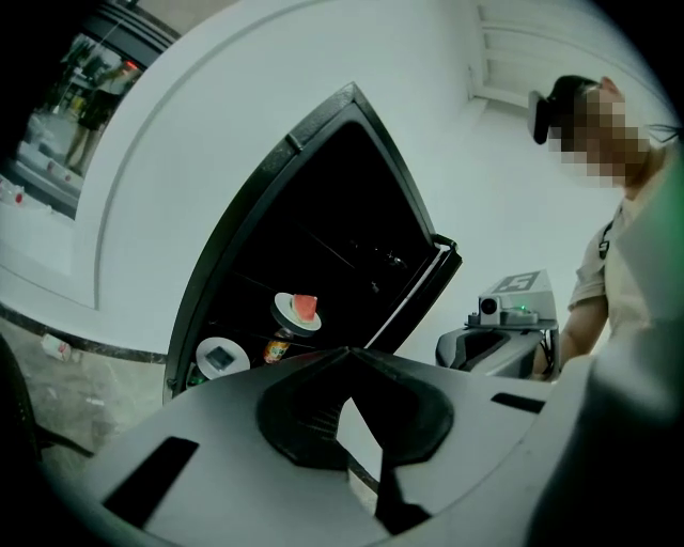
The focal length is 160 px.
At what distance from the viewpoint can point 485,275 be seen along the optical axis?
0.564 meters

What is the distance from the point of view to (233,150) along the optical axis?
0.941 feet

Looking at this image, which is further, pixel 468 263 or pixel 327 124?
pixel 468 263

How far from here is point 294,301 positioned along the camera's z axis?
1.399 feet

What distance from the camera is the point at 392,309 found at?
36.6 centimetres

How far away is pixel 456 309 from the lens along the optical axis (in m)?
0.591

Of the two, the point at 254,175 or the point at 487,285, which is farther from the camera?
the point at 487,285

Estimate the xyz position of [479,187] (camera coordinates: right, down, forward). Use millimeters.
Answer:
(653, -418, 597)

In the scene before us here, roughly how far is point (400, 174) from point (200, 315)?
32.8cm

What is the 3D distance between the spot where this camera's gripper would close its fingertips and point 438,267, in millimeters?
311

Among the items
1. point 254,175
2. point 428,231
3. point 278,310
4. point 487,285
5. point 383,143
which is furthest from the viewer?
point 487,285

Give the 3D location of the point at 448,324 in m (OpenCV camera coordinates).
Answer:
(0.432, 0.215, 0.594)

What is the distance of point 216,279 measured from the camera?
148mm

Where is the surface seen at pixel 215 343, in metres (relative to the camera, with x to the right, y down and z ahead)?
(-0.359, 0.195, 0.355)

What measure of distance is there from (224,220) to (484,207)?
0.939 meters

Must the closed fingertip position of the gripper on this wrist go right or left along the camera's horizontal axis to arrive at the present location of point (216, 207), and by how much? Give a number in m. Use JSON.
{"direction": "left", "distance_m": 0.338}

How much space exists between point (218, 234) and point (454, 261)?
1.387 ft

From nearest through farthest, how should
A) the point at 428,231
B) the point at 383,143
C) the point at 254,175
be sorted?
the point at 254,175, the point at 383,143, the point at 428,231

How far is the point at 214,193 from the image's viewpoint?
317mm

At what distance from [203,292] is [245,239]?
0.078 meters

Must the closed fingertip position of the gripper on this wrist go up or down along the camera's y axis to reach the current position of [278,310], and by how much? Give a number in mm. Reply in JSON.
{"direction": "down", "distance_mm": 37}

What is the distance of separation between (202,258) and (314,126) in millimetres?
178

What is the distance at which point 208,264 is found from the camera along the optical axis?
0.455 feet

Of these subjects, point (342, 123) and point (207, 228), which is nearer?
point (342, 123)

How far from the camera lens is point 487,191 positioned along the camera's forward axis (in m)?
0.592

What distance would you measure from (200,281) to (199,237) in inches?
12.71

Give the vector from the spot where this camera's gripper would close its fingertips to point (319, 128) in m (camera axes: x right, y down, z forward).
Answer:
(-0.035, -0.204, 0.024)
